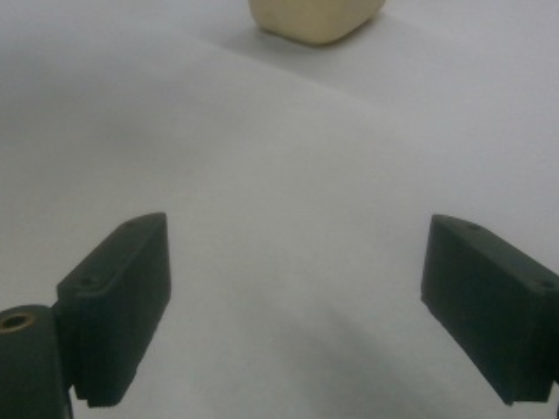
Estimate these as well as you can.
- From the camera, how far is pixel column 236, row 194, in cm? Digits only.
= 18.4
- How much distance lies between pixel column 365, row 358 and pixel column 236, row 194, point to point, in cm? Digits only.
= 9.4
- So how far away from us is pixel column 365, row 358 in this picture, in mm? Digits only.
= 129
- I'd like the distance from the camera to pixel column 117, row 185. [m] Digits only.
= 0.195
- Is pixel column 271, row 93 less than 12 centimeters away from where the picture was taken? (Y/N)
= N
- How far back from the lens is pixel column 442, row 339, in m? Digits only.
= 0.132
